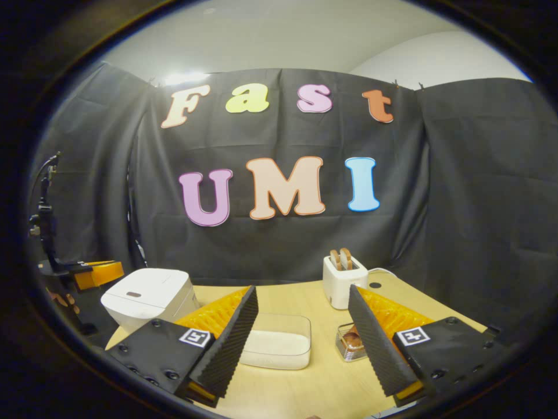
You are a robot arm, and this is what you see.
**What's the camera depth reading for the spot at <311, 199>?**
It's 88 cm away.

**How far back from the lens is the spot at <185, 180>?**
Close to 82 cm.

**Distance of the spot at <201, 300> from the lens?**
It's roughly 63 cm from the lens.

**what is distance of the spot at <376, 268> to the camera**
About 83 cm from the camera.

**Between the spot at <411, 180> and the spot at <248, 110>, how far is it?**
That's roughly 101 cm.

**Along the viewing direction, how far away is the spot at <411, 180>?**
Depth: 85 cm.

